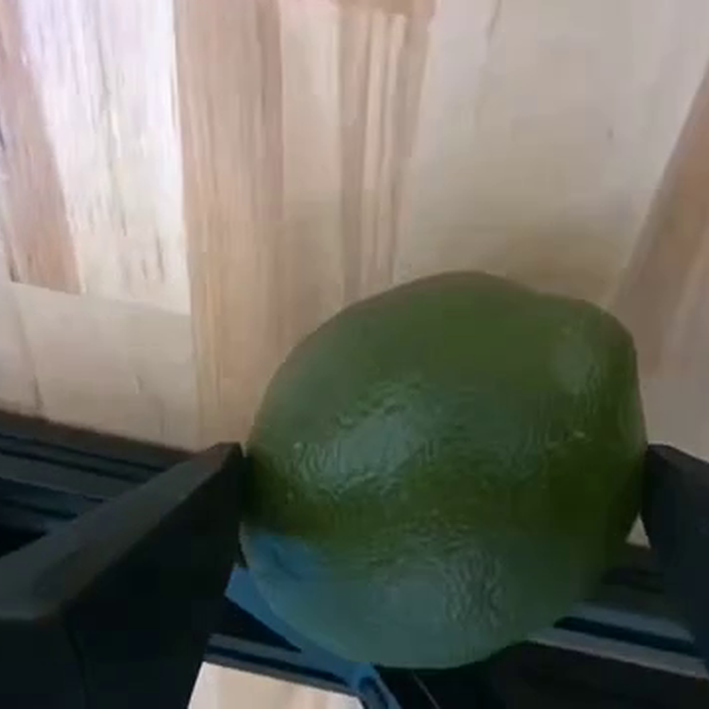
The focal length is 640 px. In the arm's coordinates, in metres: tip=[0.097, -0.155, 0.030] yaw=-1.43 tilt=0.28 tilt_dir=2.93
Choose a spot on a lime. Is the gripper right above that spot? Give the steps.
Lime: pixel (444, 467)
Going straight down, the gripper lands at: (444, 471)
Error right in the image ≈ 0.000 m
Error up in the image ≈ 0.016 m
Image right, in the arm's axes = (cos(yaw), sin(yaw)) = (cos(-1.43), sin(-1.43)) = (0.140, -0.990)
Image up, in the arm's axes = (-sin(yaw), cos(yaw)) = (0.990, 0.140)
Move = error right × image right + error up × image up = 0.000 × (0.140, -0.990) + 0.016 × (0.990, 0.140) = (0.016, 0.002) m
New position = tip + move = (0.097, -0.155) + (0.016, 0.002) = (0.113, -0.153) m
Distance to move = √(0.016² + 0.002²) = 0.016 m
Lined up (within 0.02 m)? 0.016 < 0.02, so yes
